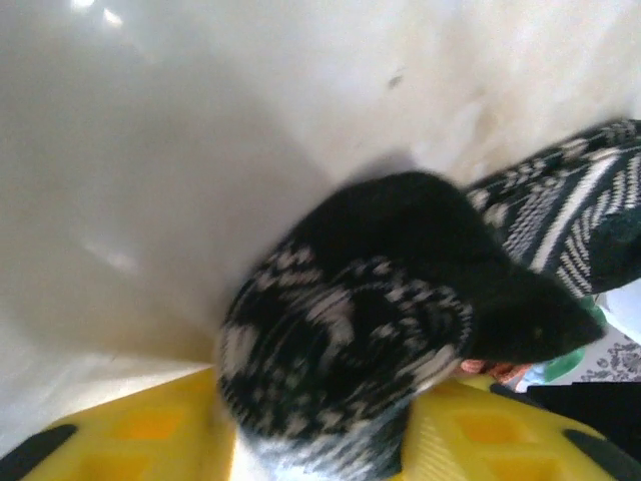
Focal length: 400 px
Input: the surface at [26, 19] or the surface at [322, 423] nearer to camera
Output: The surface at [26, 19].
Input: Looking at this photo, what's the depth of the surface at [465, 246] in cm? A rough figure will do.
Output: Roughly 8 cm.
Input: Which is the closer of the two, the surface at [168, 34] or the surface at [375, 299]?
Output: The surface at [168, 34].
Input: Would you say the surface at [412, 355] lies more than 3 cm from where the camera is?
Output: Yes.
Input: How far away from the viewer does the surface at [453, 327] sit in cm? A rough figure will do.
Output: Roughly 7 cm.
